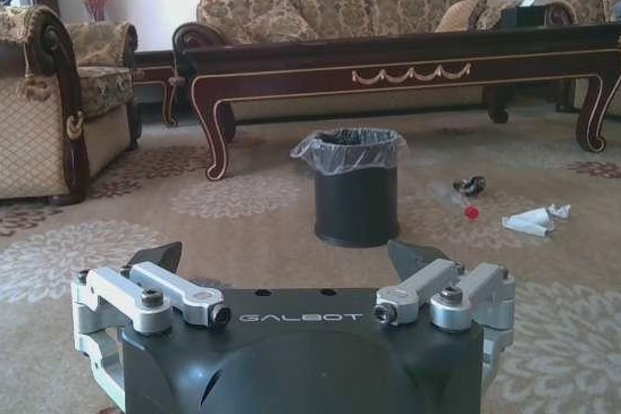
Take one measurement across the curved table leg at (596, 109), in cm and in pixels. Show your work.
True size ≈ 29.6 cm
Endpoints: (588, 149), (604, 75)
Size in the image = √((604 − 588)² + (149 − 75)²) = 76 px
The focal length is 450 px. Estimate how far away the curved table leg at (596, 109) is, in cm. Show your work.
Depth = focal length × true size ÷ size in the image = 450 × 29.6 ÷ 76 = 175.3 cm
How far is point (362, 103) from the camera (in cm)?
284.2
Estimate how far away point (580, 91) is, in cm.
246.4
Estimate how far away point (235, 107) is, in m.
2.778
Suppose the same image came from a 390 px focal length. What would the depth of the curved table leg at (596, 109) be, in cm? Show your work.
Depth = focal length × true size ÷ size in the image = 390 × 29.6 ÷ 76 = 151.9 cm
